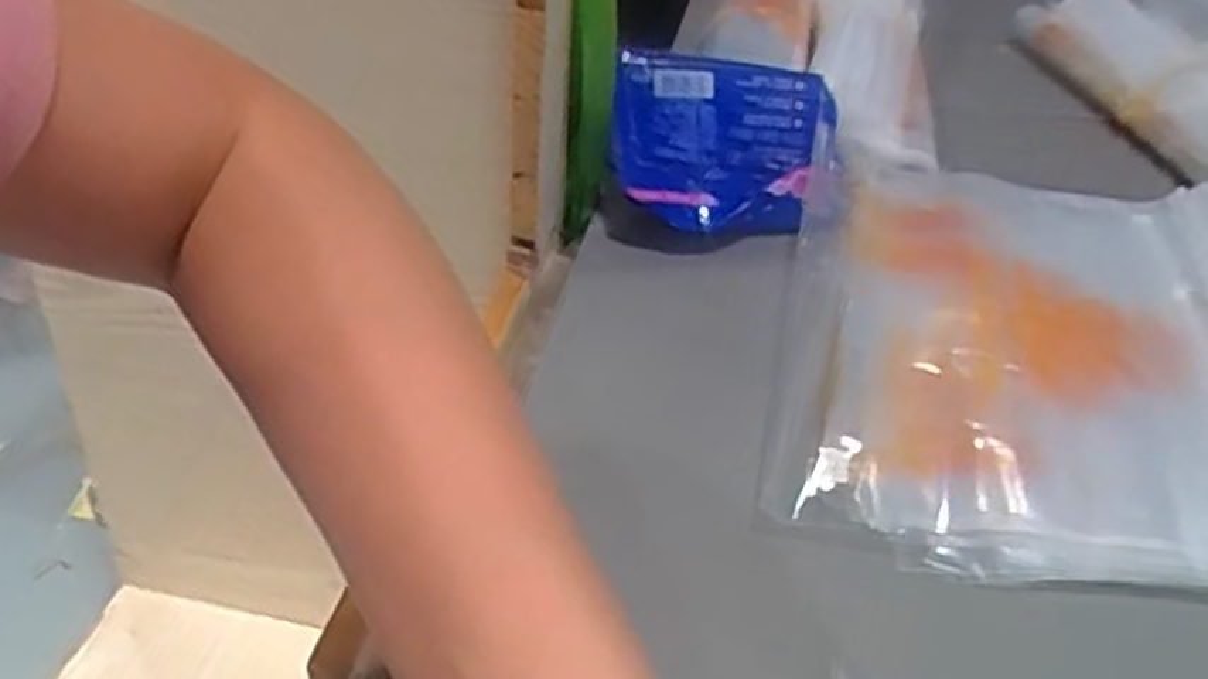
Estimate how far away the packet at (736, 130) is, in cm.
62.3
